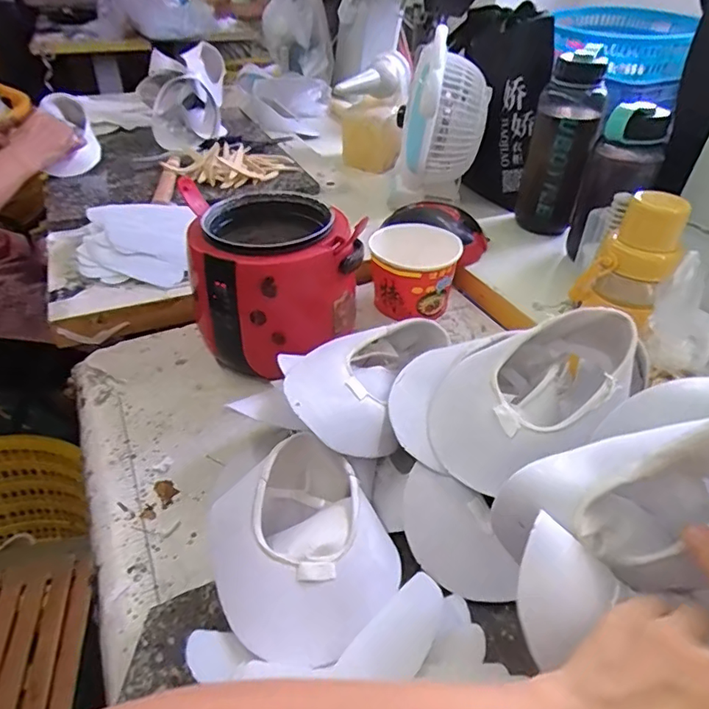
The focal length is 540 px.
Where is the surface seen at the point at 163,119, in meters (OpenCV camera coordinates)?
(-0.413, -0.508, 1.169)

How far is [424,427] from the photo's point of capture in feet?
1.450

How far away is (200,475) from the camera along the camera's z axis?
0.511m

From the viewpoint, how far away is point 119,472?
0.519m

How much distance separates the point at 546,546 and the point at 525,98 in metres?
0.856

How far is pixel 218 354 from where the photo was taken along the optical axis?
61.9 cm

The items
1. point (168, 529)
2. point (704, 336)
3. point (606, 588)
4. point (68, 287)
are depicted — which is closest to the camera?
point (606, 588)

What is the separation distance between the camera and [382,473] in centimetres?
47.5

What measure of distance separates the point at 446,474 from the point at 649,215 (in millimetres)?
347

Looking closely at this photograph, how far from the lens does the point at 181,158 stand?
105.0 centimetres

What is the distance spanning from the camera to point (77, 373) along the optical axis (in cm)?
63.5

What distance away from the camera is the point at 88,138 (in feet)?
3.708

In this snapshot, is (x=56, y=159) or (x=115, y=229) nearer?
(x=115, y=229)

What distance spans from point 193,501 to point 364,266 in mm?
397

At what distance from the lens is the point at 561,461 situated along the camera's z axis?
33.1 cm

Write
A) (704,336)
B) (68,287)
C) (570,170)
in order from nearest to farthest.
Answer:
(704,336), (68,287), (570,170)

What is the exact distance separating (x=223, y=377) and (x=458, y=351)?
11.34 inches

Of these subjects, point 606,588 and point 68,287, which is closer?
point 606,588

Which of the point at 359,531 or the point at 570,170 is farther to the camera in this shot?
the point at 570,170

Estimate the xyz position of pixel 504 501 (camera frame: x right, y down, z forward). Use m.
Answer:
(0.093, 0.090, 0.333)

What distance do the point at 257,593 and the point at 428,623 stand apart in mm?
119

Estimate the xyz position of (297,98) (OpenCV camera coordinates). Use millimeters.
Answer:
(-160, -716, 1513)

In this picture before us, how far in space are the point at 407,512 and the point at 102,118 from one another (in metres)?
1.189
